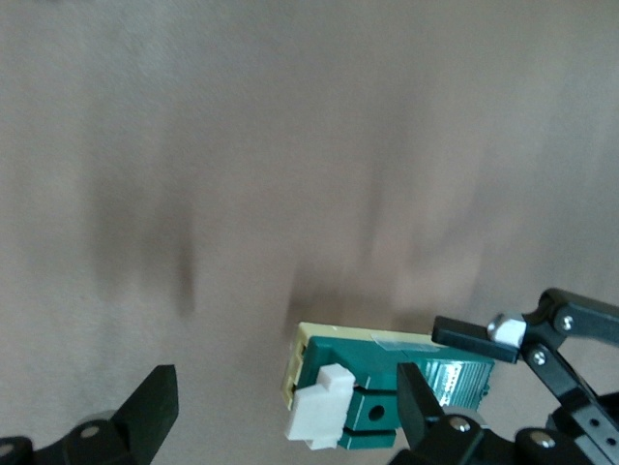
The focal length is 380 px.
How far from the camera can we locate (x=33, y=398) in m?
0.167

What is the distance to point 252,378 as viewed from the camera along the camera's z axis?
20.3 centimetres

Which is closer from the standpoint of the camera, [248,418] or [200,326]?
[200,326]

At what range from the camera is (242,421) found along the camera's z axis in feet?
0.677

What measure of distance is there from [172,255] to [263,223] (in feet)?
0.148

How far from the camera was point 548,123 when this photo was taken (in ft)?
0.770

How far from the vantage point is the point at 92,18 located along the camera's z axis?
14.4 cm

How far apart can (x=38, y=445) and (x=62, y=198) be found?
0.116 metres

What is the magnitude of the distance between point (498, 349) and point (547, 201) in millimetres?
130

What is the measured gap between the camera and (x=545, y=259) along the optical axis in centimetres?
26.1

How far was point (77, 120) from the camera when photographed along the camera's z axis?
0.490 ft

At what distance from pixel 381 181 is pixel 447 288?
8.5 centimetres

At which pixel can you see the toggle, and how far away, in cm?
(320, 418), 16.5 cm

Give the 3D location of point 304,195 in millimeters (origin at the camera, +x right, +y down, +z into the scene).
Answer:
(-4, -20, 189)

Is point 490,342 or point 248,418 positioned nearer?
point 490,342

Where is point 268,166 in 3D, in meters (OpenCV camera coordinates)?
(-0.021, -0.033, 0.180)

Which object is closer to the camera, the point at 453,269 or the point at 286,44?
the point at 286,44

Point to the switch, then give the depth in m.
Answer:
(372, 378), 0.172 m

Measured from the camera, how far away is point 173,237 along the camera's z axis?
6.78 inches
